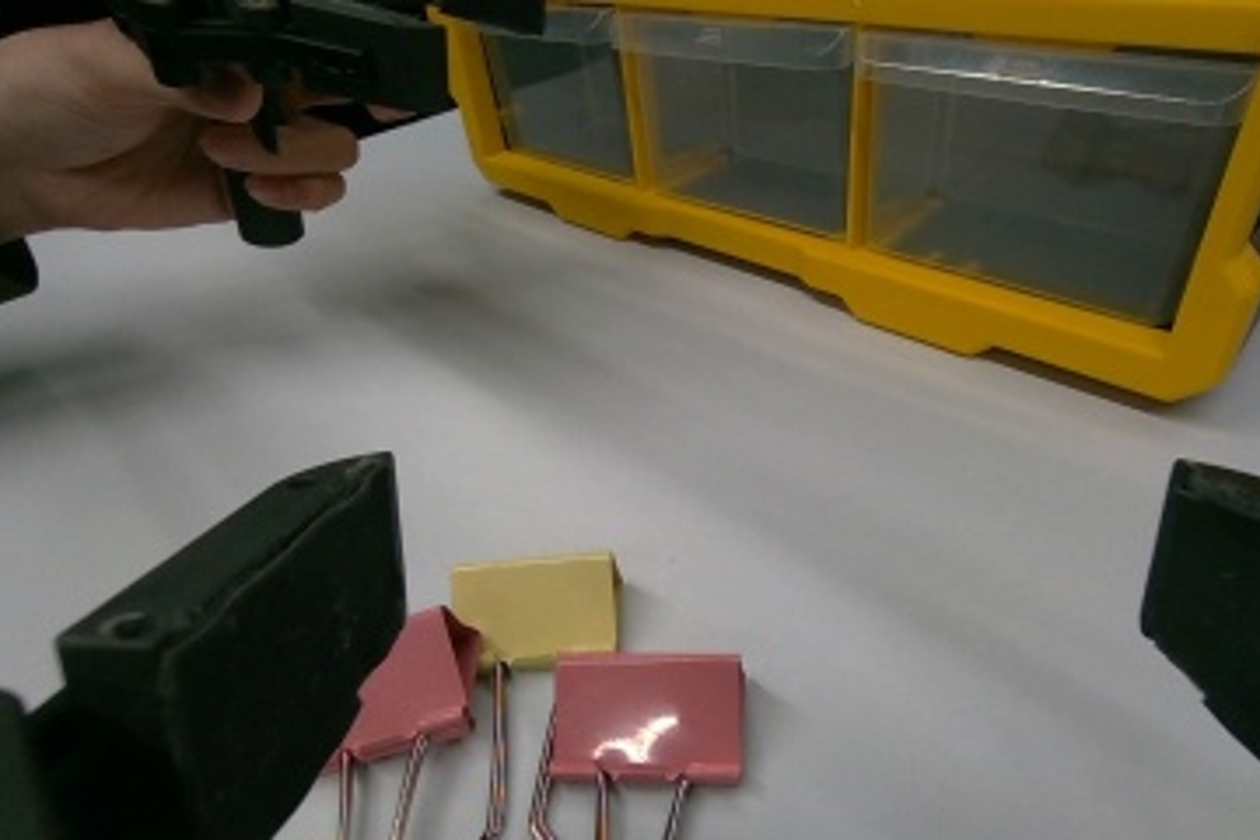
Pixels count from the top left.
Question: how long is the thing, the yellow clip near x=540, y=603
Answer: 38mm

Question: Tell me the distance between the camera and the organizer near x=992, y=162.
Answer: 253mm

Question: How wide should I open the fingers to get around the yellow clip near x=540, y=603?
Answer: 26mm

